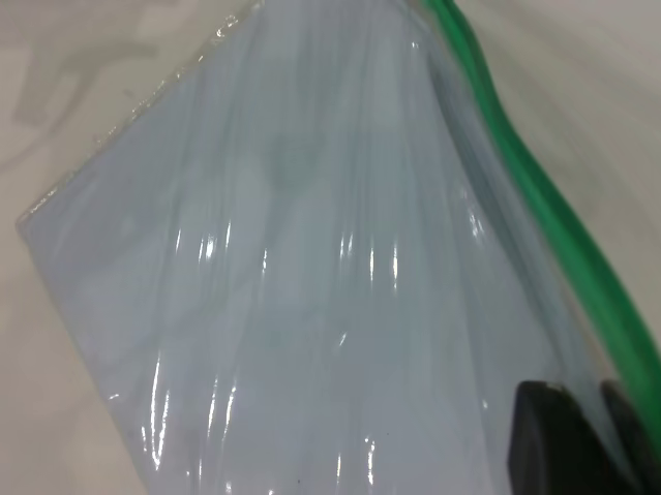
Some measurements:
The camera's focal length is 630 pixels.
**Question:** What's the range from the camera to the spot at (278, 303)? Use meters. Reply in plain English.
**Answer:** 0.278 m or so.

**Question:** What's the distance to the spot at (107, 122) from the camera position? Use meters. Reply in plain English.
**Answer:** Its depth is about 0.336 m.

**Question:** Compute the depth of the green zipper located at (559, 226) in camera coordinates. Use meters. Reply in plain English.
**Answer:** Roughly 0.241 m.

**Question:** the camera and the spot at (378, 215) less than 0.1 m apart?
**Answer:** No

